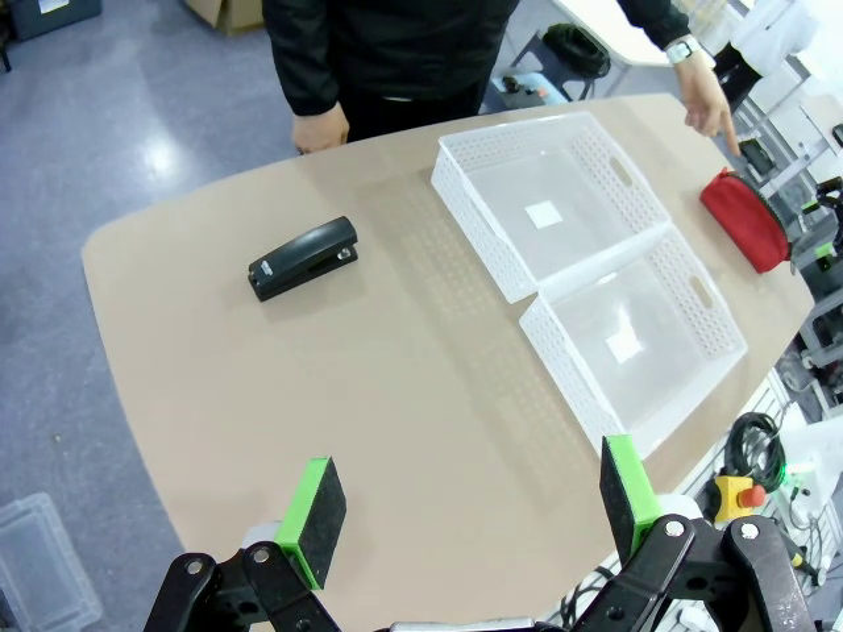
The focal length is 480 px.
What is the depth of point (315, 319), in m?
0.487
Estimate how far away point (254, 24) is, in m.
1.873
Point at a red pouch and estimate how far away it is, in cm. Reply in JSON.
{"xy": [735, 204], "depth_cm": 74.0}
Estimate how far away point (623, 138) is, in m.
0.783
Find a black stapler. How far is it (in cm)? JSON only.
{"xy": [320, 250], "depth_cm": 46.5}
